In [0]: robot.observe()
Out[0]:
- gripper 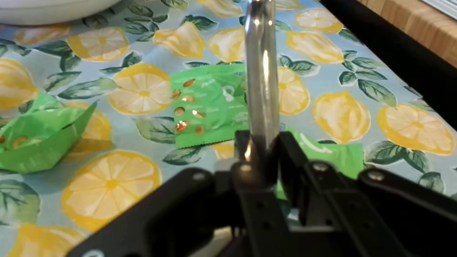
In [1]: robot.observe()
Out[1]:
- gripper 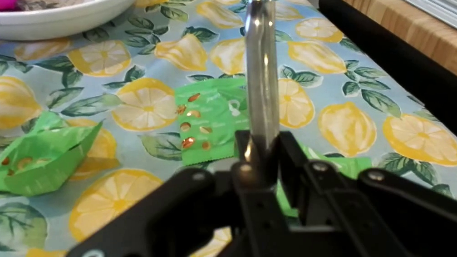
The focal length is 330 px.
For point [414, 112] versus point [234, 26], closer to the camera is point [414, 112].
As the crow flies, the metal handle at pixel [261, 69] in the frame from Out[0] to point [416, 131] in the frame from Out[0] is 0.277 metres.
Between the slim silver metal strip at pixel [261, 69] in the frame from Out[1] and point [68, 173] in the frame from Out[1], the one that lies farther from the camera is point [68, 173] in the frame from Out[1].
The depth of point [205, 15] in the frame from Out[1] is 0.513 metres.
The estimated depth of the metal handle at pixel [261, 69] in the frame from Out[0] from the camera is 0.161 metres.
